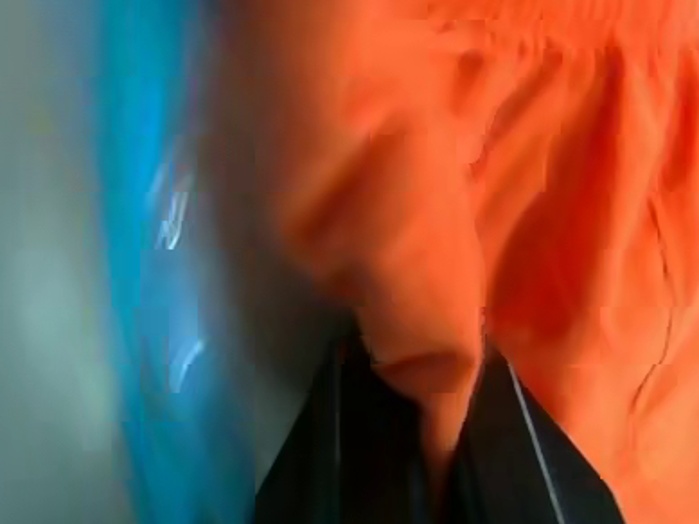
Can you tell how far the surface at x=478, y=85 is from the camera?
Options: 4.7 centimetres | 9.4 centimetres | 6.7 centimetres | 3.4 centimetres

9.4 centimetres

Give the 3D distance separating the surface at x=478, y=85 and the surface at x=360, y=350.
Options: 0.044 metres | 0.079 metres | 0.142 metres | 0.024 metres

0.044 metres

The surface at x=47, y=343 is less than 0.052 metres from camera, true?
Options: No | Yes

No

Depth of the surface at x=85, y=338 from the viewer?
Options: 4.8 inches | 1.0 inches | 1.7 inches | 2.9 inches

2.9 inches

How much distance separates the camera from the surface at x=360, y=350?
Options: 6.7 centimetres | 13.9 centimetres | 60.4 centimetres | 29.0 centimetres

6.7 centimetres

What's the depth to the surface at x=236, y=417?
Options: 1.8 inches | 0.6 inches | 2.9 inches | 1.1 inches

2.9 inches

